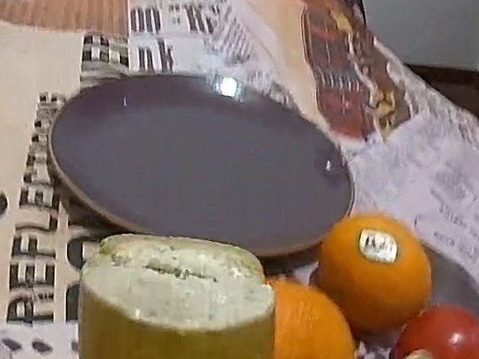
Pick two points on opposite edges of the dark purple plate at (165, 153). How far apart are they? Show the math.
Real size ≈ 19.6 cm
Edges: (52, 128), (353, 188)
Size in the image = √((353 - 52)² + (188 - 128)²) = 307 px
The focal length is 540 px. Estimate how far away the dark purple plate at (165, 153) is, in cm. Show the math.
Depth = focal length × real size / size in the image = 540 × 19.6 / 307 = 34.5 cm
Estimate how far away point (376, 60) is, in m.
0.570
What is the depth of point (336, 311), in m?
0.206
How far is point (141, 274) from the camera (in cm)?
9.4
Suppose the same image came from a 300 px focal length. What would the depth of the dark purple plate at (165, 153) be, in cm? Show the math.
Depth = focal length × real size / size in the image = 300 × 19.6 / 307 = 19.2 cm
